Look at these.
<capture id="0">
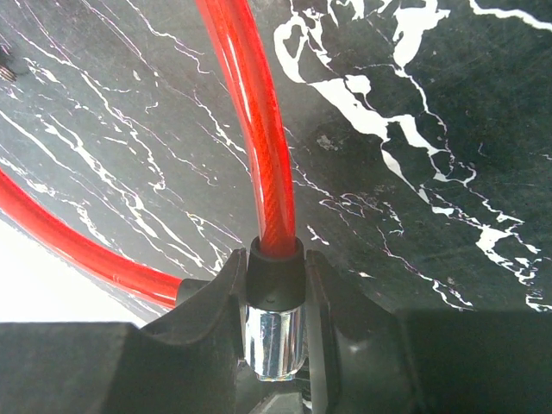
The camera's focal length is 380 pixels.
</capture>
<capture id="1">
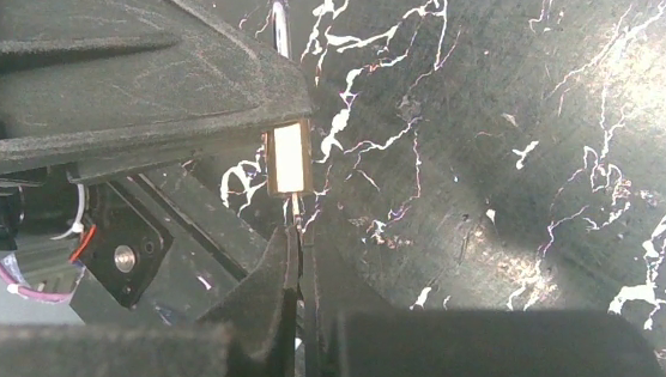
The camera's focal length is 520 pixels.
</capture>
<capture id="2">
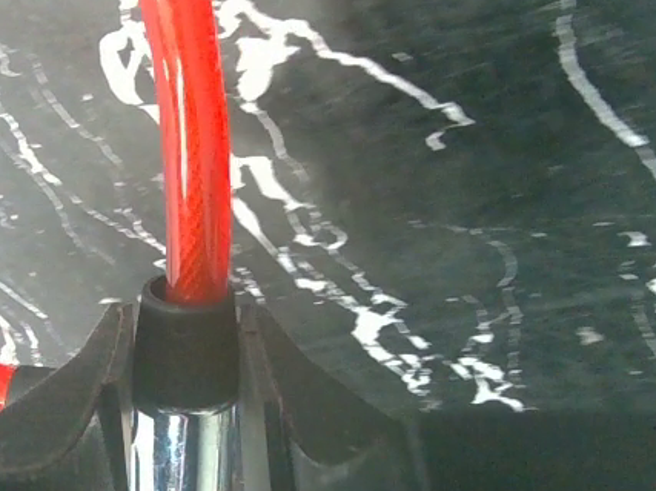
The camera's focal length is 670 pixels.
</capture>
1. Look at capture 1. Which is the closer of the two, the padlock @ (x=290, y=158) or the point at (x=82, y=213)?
The padlock @ (x=290, y=158).
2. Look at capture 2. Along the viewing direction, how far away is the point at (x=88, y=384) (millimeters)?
About 99 mm.
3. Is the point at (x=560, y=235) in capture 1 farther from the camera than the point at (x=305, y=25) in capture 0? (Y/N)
Y.
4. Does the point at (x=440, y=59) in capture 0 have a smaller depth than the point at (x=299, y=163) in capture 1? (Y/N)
Y.
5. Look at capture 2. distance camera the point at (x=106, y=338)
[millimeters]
About 121 mm.
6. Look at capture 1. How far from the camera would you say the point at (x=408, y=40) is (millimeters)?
About 280 mm.
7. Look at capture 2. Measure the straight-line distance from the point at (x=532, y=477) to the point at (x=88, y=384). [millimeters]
About 78 mm.
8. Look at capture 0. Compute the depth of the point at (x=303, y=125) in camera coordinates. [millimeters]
About 143 mm.
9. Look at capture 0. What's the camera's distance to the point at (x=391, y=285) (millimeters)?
About 196 mm.
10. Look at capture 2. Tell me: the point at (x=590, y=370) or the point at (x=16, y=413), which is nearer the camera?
The point at (x=16, y=413).
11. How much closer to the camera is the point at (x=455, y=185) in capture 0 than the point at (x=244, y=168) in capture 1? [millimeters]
200 mm.
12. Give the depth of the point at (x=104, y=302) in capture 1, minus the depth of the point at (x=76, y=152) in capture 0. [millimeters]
138 mm.
